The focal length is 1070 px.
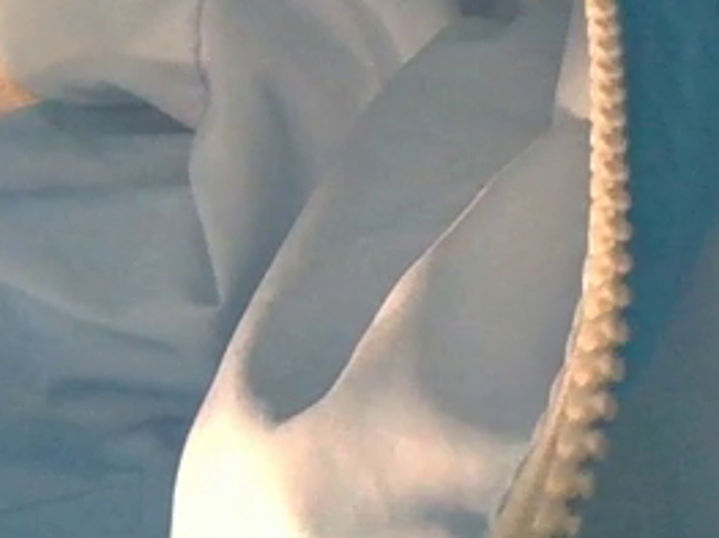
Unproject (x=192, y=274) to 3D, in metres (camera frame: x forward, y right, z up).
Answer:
(0.262, -0.038, -0.002)

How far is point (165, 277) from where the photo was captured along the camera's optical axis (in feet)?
0.865

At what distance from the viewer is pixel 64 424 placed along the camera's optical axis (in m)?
0.258

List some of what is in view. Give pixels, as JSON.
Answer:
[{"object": "pale zipper teeth", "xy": [597, 299]}]

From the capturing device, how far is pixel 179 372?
0.252 m

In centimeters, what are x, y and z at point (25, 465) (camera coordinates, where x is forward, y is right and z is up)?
(25.6, -7.6, -4.6)

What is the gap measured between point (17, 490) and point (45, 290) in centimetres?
4.9

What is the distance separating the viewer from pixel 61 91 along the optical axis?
30.0 centimetres

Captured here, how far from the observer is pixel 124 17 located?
0.938ft

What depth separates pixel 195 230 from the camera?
267 millimetres

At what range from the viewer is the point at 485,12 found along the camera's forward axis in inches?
10.25

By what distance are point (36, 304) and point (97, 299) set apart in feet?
0.053

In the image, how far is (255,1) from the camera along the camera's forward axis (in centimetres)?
26.8
